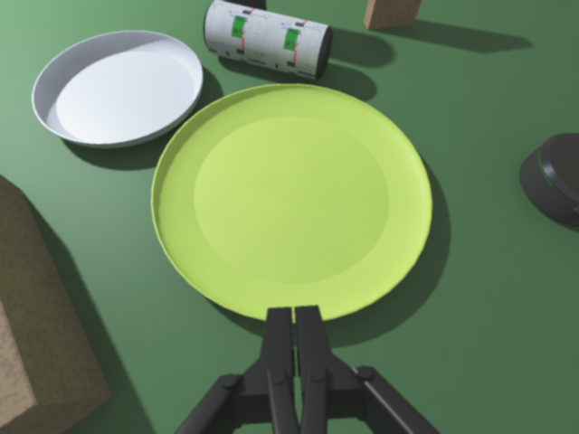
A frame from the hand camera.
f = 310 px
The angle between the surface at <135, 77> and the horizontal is 0°.
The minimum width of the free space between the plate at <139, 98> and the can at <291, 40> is 1.7 centimeters.
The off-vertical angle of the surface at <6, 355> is 90°.
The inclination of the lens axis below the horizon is 63°.
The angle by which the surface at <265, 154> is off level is 0°.
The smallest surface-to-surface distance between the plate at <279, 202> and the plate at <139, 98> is 0.7 centimeters.
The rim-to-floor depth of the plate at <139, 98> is 1.7 centimeters.
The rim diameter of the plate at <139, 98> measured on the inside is 16.2 centimeters.
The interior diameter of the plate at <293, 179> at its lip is 23.7 centimeters.
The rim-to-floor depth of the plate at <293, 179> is 1.4 centimeters.
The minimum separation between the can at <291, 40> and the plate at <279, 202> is 1.5 centimeters.
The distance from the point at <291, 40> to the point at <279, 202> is 17.1 centimeters.
